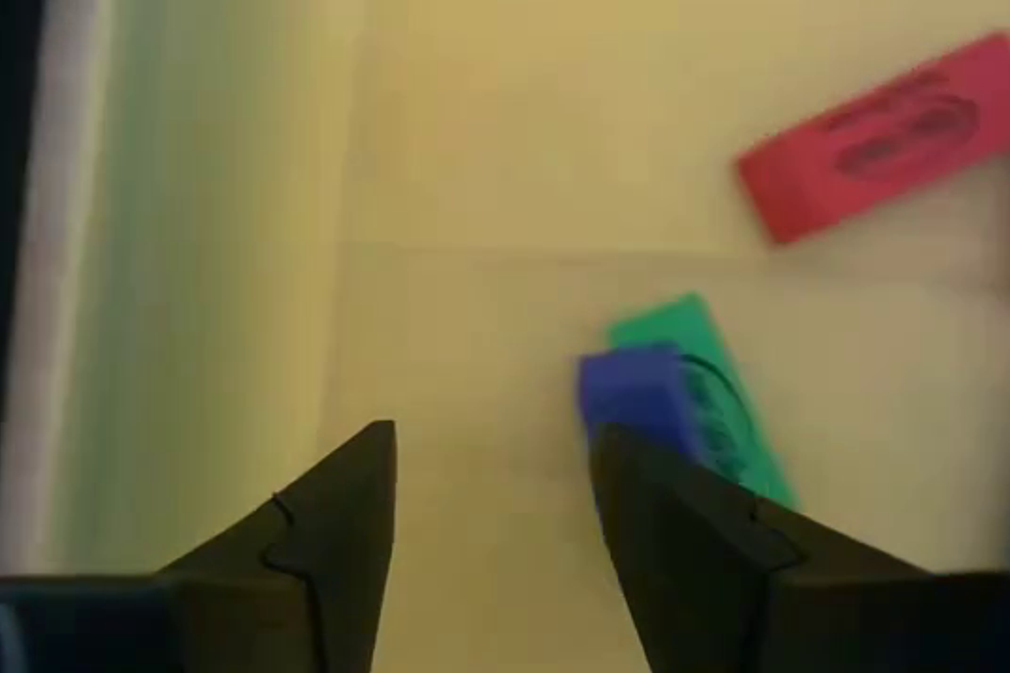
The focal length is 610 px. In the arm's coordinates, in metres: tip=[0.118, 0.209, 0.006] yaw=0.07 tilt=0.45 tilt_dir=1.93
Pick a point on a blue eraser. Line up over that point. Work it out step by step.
Blue eraser: pixel (632, 377)
Where the gripper would land: (502, 443)
Error right in the picture ≈ 0.024 m
Error up in the picture ≈ 0.013 m
Picture right, in the arm's axes = (cos(yaw), sin(yaw)) = (cos(0.07), sin(0.07)) = (0.998, 0.070)
Picture up, in the arm's axes = (-sin(yaw), cos(yaw)) = (-0.070, 0.998)
Move = error right * picture right + error up * picture up = 0.024 * (0.998, 0.070) + 0.013 * (-0.070, 0.998) = (0.023, 0.015) m
Goal = tip + move = (0.118, 0.209) + (0.023, 0.015) = (0.141, 0.224) m
Length of the move = sqrt(0.023^2 + 0.015^2) = 0.027 m
Lined up before the move (within 0.02 m)? 0.027 >= 0.02, so no
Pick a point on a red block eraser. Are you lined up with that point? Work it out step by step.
Red block eraser: pixel (950, 114)
Where the gripper would land: (502, 443)
Error right in the picture ≈ 0.082 m
Error up in the picture ≈ 0.061 m
Picture right, in the arm's axes = (cos(yaw), sin(yaw)) = (cos(0.07), sin(0.07)) = (0.998, 0.070)
Picture up, in the arm's axes = (-sin(yaw), cos(yaw)) = (-0.070, 0.998)
Move = error right * picture right + error up * picture up = 0.082 * (0.998, 0.070) + 0.061 * (-0.070, 0.998) = (0.078, 0.067) m
Goal = tip + move = (0.118, 0.209) + (0.078, 0.067) = (0.196, 0.276) m
Length of the move = sqrt(0.078^2 + 0.067^2) = 0.103 m
Lined up (within 0.02 m)? 0.103 >= 0.02, so no
